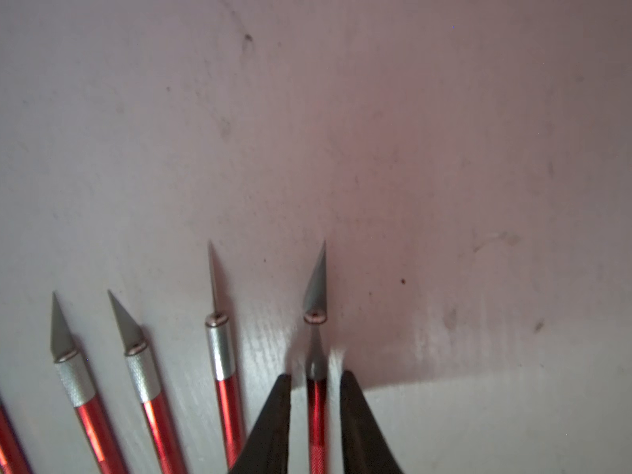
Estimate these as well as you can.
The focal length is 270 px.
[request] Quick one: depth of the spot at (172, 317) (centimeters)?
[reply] Roughly 9.8 centimeters from the viewpoint.
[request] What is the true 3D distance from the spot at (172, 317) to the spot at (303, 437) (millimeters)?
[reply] It comes to 68 millimeters.
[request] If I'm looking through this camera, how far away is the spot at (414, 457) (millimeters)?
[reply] I'd say 102 millimeters.
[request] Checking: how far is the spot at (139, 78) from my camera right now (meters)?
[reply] Roughly 0.077 meters from the viewpoint.
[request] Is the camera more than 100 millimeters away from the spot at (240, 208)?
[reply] No.
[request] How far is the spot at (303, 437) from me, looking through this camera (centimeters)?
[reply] Around 10.7 centimeters.
